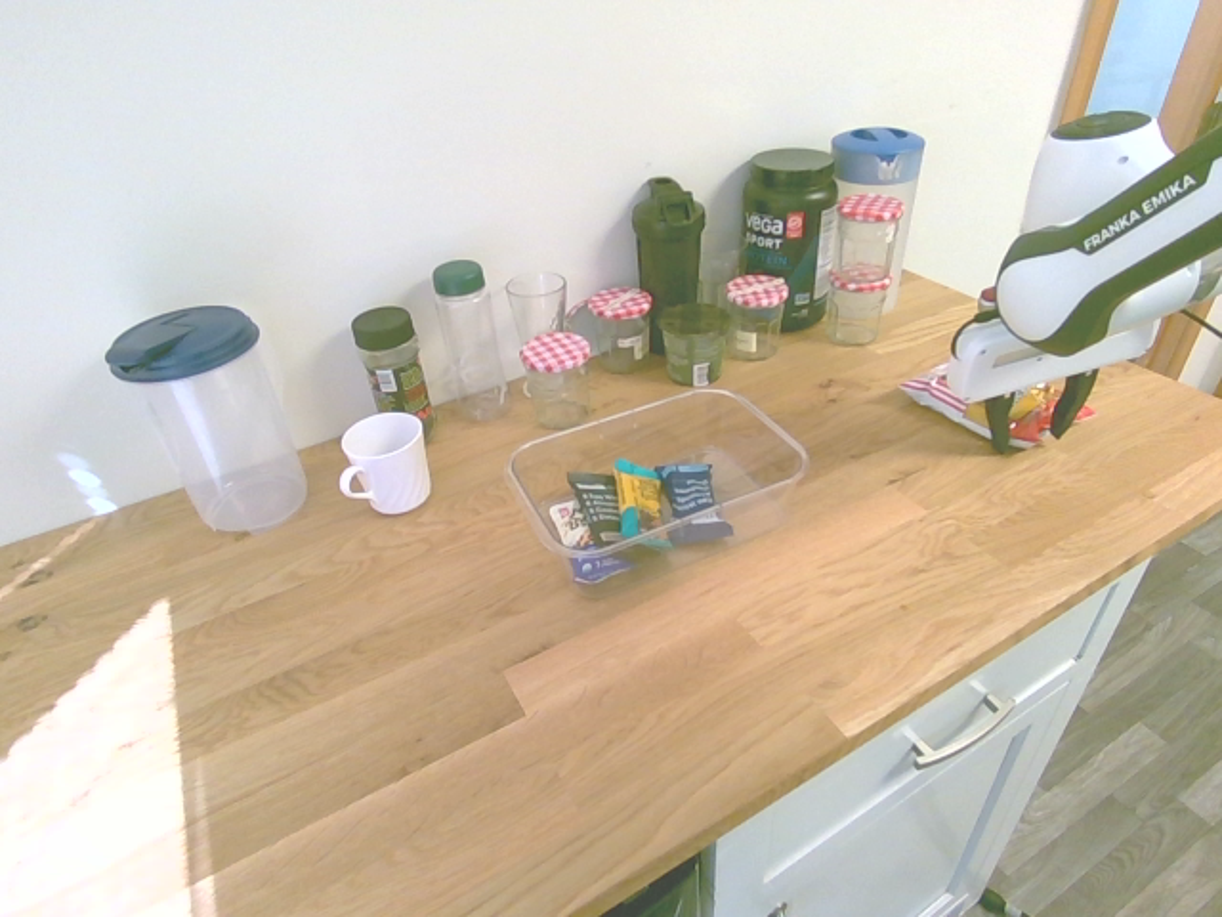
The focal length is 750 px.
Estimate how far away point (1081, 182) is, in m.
0.596
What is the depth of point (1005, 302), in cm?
58.3
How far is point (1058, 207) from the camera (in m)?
0.618
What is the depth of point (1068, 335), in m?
0.549
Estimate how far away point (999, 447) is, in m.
0.811
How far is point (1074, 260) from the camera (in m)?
0.521
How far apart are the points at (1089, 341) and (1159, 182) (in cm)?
12.6
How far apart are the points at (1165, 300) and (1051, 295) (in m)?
0.084
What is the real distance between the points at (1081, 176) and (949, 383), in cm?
22.0
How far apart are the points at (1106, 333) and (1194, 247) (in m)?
0.109
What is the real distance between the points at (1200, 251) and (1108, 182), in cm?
17.1
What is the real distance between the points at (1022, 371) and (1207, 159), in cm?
32.7
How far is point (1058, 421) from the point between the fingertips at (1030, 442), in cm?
3.6
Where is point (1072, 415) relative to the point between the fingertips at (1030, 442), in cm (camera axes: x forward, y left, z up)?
-3.3, -2.6, 2.7
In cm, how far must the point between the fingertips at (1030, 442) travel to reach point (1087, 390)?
8.0
